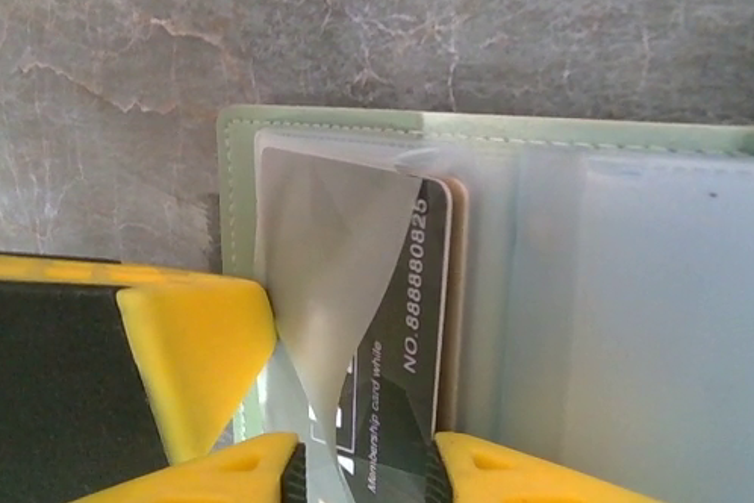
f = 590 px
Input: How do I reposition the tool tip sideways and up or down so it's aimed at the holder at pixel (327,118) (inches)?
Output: left by 0.3 in; up by 1.6 in
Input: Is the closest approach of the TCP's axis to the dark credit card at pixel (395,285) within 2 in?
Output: yes
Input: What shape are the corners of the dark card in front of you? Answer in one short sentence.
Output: The dark card's corners are rounded.
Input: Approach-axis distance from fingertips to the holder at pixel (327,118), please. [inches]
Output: approx. 1.9 in
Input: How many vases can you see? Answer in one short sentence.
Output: There are no vases in view.
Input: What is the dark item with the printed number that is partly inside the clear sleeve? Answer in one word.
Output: Card
